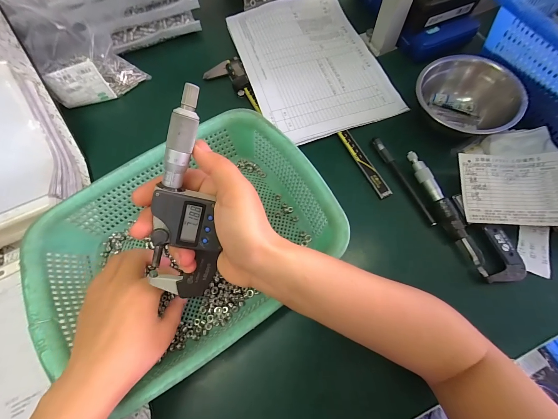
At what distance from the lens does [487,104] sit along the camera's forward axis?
32.9cm

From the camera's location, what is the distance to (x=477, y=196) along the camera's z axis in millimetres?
298

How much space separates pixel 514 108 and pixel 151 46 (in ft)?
1.881

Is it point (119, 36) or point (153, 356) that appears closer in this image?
point (153, 356)

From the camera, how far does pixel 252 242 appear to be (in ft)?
0.556

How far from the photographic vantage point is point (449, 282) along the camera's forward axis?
31.1cm

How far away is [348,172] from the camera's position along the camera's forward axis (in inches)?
13.81

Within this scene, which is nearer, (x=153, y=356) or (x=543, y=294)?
(x=153, y=356)

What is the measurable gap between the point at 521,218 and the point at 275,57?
0.400 meters

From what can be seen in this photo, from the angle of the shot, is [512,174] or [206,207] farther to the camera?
[512,174]

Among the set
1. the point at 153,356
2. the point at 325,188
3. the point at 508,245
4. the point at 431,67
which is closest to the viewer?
the point at 153,356

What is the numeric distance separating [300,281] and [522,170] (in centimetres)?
31.4

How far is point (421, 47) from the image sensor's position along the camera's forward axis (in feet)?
1.239

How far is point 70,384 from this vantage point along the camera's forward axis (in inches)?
7.05

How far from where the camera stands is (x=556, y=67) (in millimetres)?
284

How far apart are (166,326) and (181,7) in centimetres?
49.7

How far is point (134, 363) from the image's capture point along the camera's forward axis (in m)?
0.195

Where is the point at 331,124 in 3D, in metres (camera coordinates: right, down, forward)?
(0.077, -0.124, 0.364)

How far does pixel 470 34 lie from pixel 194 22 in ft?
1.472

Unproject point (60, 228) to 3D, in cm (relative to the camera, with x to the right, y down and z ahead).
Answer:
(-24.1, 2.1, 27.6)

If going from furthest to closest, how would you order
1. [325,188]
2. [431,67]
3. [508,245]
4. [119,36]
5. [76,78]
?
[119,36] → [76,78] → [431,67] → [508,245] → [325,188]

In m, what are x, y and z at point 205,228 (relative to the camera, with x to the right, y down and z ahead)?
(-0.056, 0.014, 0.190)

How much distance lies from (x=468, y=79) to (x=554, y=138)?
131mm
